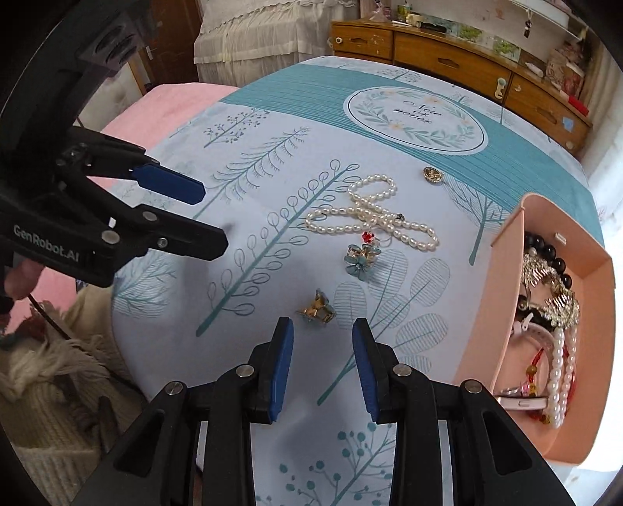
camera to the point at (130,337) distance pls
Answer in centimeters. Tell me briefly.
Around 14.3 cm.
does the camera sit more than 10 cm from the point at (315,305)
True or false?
True
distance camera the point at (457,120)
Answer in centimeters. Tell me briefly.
25.0 cm, roughly.
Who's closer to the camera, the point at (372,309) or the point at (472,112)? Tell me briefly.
The point at (372,309) is in front.
